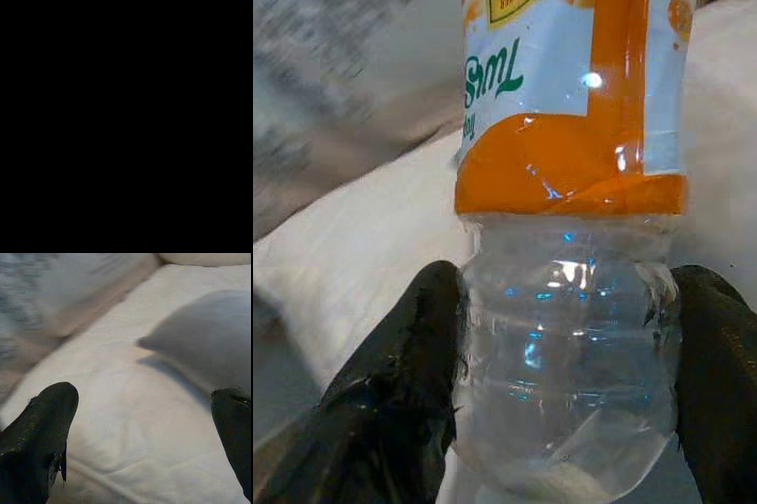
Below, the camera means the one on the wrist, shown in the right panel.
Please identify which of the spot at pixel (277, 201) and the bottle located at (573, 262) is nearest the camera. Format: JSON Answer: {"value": "bottle located at (573, 262)"}
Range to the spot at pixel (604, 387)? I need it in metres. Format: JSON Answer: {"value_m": 0.078}
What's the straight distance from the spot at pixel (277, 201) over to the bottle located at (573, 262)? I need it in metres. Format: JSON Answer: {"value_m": 0.647}
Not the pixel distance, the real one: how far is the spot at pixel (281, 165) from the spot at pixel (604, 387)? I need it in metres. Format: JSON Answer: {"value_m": 0.654}
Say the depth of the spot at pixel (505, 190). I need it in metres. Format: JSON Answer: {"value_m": 0.077}
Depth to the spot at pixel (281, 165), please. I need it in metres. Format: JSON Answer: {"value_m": 0.621}
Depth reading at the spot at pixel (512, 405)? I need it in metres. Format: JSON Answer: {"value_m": 0.083}
